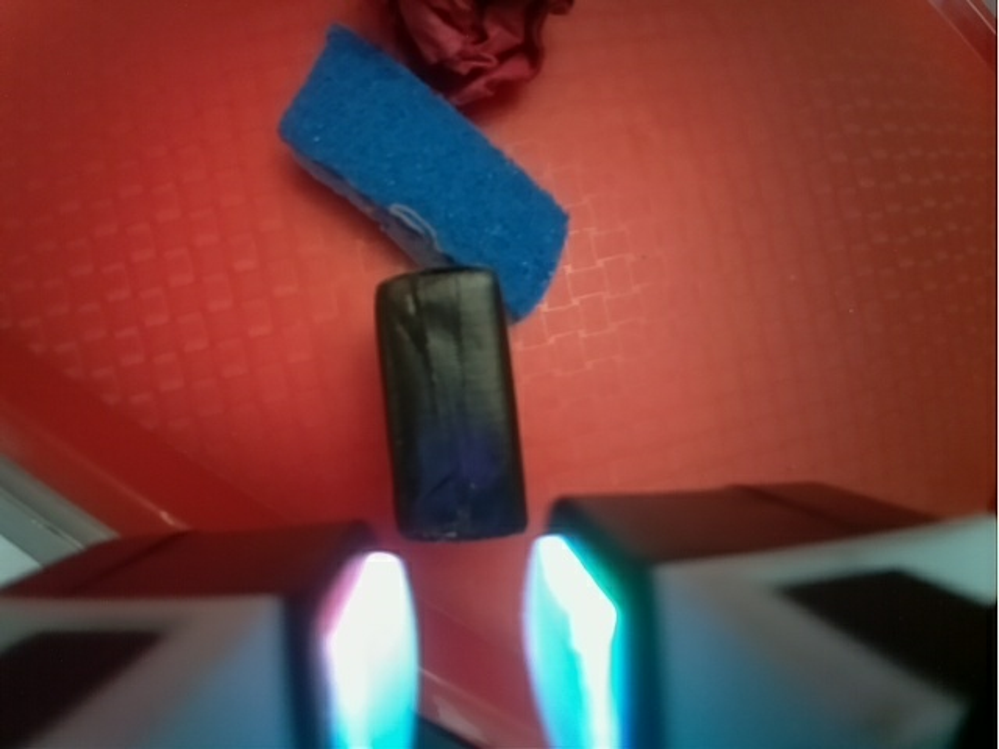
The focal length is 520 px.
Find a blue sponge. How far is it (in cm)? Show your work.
Position in the image: (369, 131)
Edge pixels: (307, 78), (550, 282)
Size in pixels = √((550 - 307)² + (282 - 78)²) = 317 px
Real size ≈ 6.7 cm
Depth = focal length · real size / size in pixels = 520 · 6.7 / 317 = 11.0 cm
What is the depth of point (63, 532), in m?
0.11
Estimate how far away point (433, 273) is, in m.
0.09
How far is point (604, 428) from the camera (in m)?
0.13
